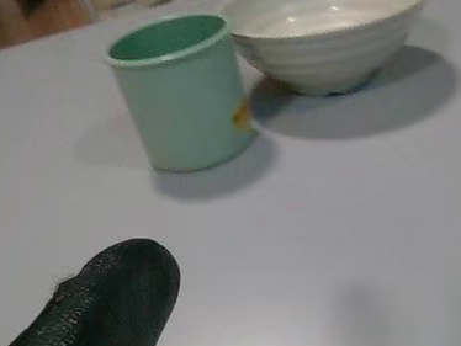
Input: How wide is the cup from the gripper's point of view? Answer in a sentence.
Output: Width-wise, the cup comes in at 7.0 centimetres.
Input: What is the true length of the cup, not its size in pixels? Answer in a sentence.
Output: At full length, the cup measures close to 10.3 centimetres.
